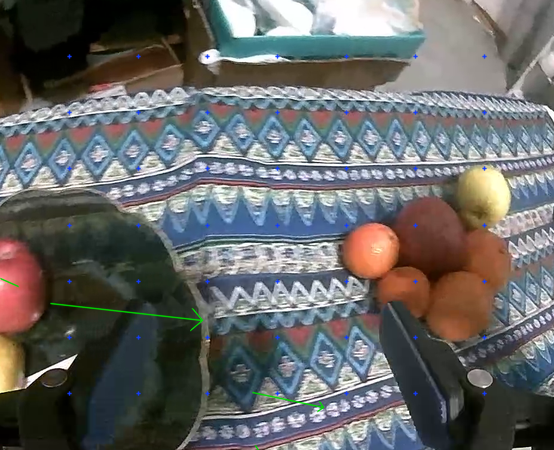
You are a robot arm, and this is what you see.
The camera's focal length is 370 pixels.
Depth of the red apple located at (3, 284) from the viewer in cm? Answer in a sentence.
The distance from the camera to the red apple located at (3, 284) is 20.1 cm.
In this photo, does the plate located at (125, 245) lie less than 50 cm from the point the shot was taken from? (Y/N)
Y
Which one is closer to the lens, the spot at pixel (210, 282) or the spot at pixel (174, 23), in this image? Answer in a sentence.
Weighing the spot at pixel (210, 282) against the spot at pixel (174, 23) for camera distance, the nearer is the spot at pixel (210, 282).
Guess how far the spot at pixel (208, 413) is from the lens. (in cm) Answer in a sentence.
The estimated depth of the spot at pixel (208, 413) from the camera is 23.7 cm.
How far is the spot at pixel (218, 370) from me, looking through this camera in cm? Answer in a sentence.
The spot at pixel (218, 370) lies at roughly 24.0 cm from the camera.
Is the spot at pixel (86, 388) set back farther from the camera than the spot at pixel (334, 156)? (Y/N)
N
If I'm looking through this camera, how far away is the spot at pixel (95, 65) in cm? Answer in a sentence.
From the viewpoint of this photo, the spot at pixel (95, 65) is 62.7 cm away.
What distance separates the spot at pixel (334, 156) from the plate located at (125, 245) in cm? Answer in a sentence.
Measured point to point, the spot at pixel (334, 156) and the plate located at (125, 245) are 22.1 cm apart.
